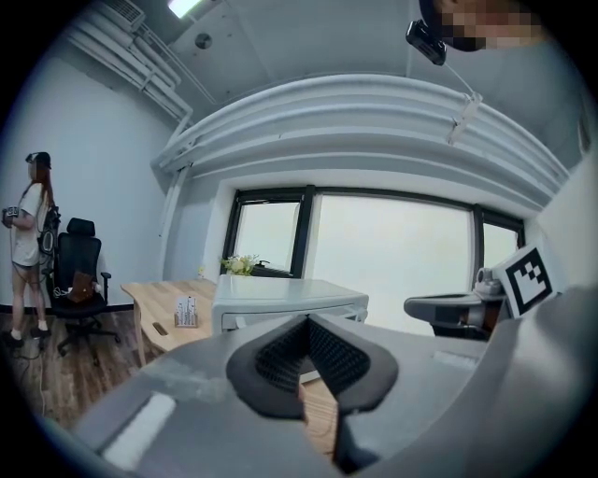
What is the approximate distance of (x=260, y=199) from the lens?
56.87 inches

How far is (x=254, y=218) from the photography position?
4.875 ft

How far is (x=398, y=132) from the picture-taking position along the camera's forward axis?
0.680m

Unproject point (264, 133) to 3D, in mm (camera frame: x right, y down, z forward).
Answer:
(-281, -811, 878)

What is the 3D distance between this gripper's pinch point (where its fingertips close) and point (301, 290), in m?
0.278

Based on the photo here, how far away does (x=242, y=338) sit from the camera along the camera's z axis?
0.219 feet

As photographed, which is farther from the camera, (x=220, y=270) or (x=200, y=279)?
(x=220, y=270)

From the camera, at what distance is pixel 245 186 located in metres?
1.429

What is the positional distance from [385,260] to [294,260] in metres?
0.765

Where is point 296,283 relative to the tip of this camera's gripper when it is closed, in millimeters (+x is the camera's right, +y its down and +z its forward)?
(-28, 86, 359)

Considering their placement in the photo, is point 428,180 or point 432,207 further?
point 432,207

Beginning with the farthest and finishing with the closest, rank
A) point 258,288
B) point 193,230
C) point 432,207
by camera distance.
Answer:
point 193,230
point 432,207
point 258,288

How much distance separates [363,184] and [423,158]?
51.8 cm

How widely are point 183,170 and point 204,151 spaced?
55.5cm

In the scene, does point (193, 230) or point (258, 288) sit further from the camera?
point (193, 230)

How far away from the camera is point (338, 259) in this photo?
1.188 meters

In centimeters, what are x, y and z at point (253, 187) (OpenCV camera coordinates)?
(-53.7, -61.0, 144.2)

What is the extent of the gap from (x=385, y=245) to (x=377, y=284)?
334 mm

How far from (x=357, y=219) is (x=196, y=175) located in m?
2.024

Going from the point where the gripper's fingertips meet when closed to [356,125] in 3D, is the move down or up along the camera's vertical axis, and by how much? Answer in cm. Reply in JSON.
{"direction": "up", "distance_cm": 80.2}

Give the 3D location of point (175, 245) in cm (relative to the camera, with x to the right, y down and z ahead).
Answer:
(-159.1, 3.2, 140.7)

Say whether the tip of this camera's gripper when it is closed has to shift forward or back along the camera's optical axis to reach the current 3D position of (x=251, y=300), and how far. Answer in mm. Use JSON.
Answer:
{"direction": "forward", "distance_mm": 143}

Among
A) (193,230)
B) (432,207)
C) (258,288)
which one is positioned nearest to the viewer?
(258,288)

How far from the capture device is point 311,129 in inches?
32.15

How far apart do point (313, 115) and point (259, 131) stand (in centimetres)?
42.0

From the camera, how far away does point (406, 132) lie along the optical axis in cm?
65.0

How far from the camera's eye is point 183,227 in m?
1.403
